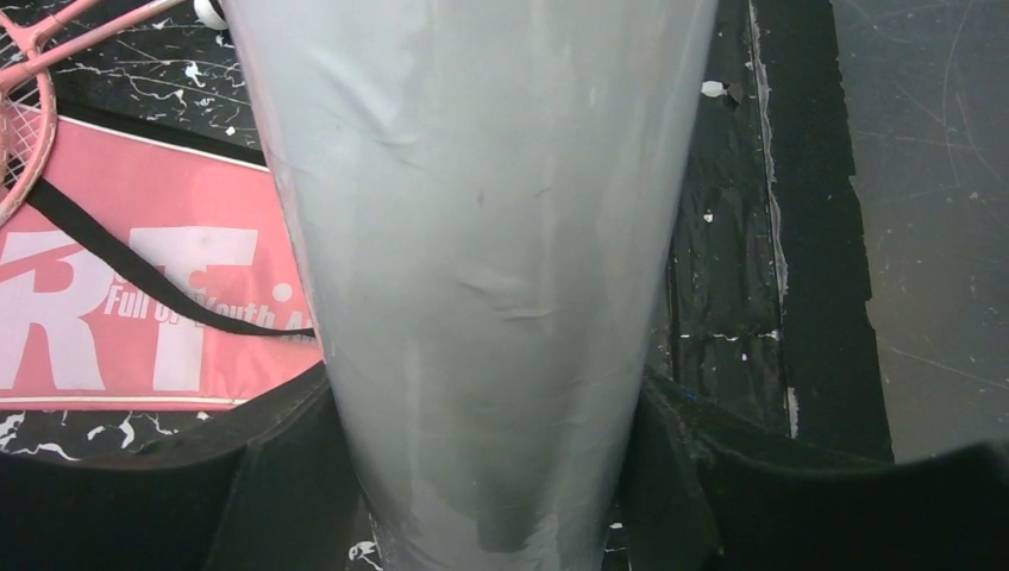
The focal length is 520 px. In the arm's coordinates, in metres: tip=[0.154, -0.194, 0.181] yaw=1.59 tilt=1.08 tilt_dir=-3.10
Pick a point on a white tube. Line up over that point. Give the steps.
White tube: at (474, 124)
Where the gripper would land: (487, 351)
Offset right in the image ≈ 0.003 m
Offset up in the image ≈ 0.018 m
Image right, in the arm's axes = (cos(yaw), sin(yaw)) = (cos(1.59), sin(1.59)) = (-0.019, 1.000)
Image up, in the arm's axes = (-sin(yaw), cos(yaw)) = (-1.000, -0.019)
Move = offset right × image right + offset up × image up = 0.003 × (-0.019, 1.000) + 0.018 × (-1.000, -0.019) = (-0.018, 0.003) m
New position = tip + move = (0.154, -0.194) + (-0.018, 0.003) = (0.136, -0.191) m
Distance to move = √((-0.018)² + 0.003²) = 0.018 m
Lined up to begin with (within 0.02 m)? 0.018 < 0.02, so yes
